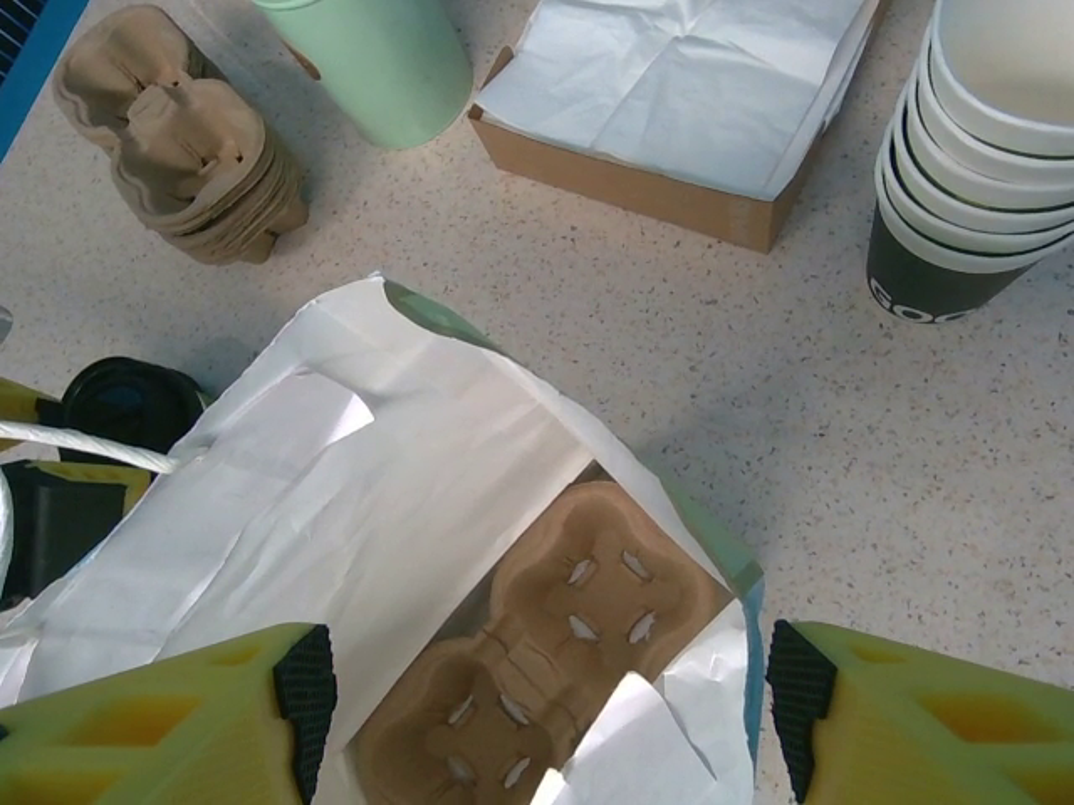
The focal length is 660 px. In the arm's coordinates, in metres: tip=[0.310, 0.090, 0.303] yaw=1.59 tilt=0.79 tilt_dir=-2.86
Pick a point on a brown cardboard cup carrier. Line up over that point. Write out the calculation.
Brown cardboard cup carrier: at (556, 654)
Going straight down, the gripper lands at: (681, 618)
Offset right in the image ≈ -0.069 m
Offset up in the image ≈ -0.019 m
Image right, in the arm's axes = (cos(yaw), sin(yaw)) = (cos(1.59), sin(1.59)) = (-0.019, 1.000)
Image up, in the arm's axes = (-sin(yaw), cos(yaw)) = (-1.000, -0.019)
Move = offset right · image right + offset up · image up = -0.069 · (-0.019, 1.000) + (-0.019) · (-1.000, -0.019) = (0.020, -0.069) m
New position = tip + move = (0.310, 0.090) + (0.020, -0.069) = (0.330, 0.021) m
Length of the move = √(0.020² + (-0.069)²) = 0.072 m
Lined up already (within 0.02 m)? 0.072 ≥ 0.02, so no
